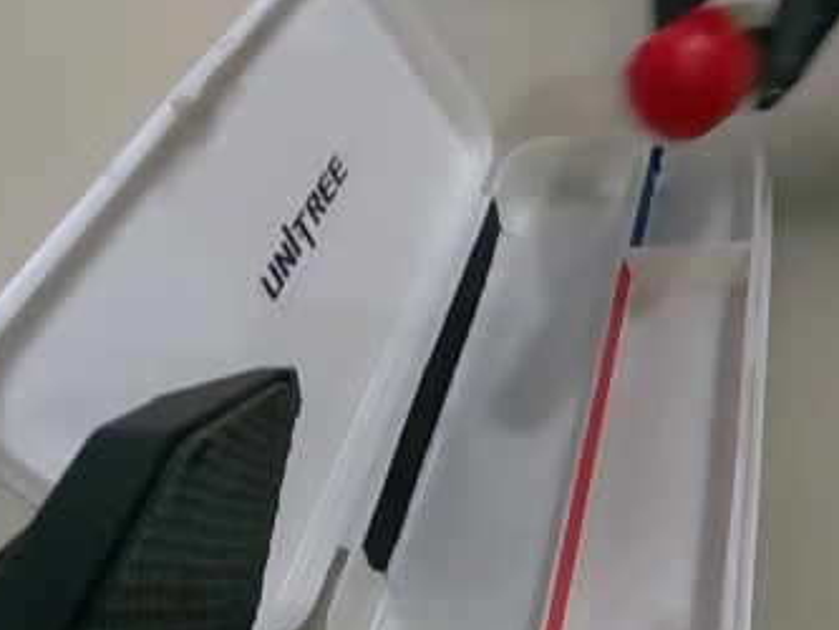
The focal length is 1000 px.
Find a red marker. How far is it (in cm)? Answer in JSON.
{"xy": [689, 74], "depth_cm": 20.8}
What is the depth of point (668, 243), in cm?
30.4
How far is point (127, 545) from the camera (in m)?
0.07
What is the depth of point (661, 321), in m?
0.29
